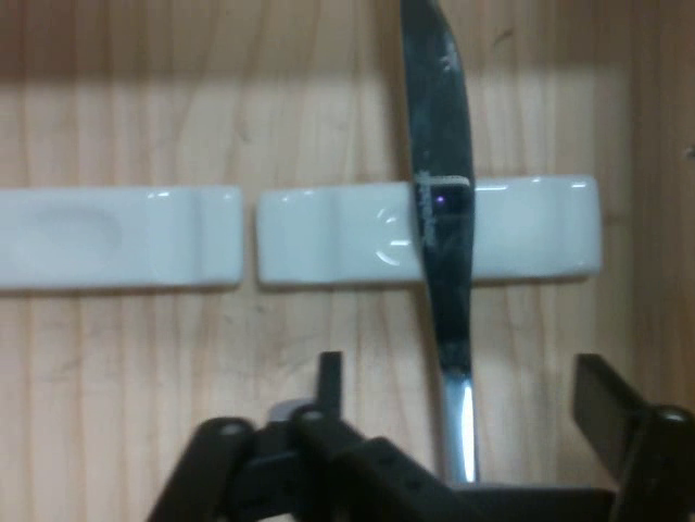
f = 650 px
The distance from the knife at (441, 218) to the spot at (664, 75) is 85mm.
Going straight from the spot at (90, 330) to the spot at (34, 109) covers 77mm.
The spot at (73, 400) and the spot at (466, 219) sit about 147mm from each other.
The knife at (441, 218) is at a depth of 212mm.
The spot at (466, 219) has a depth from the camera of 212mm.
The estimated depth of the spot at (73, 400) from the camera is 228mm.
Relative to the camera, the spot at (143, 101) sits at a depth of 224mm.
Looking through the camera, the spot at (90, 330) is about 227mm away.
